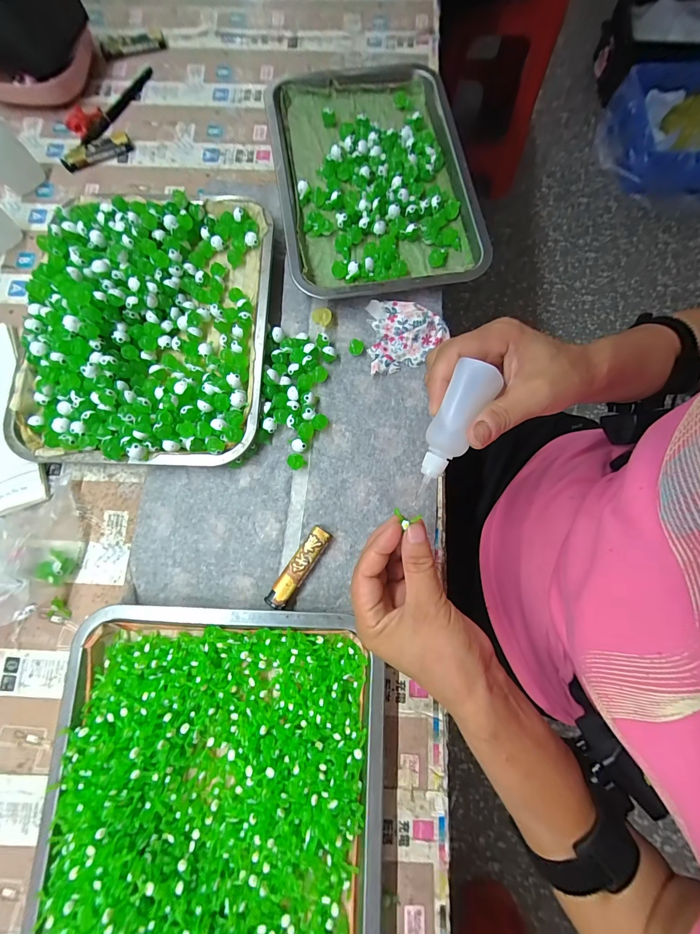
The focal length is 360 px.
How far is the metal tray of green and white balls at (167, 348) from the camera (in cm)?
35.2
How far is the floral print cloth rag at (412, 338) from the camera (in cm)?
36.7
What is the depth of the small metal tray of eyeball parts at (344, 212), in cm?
38.6
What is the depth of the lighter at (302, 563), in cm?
32.2
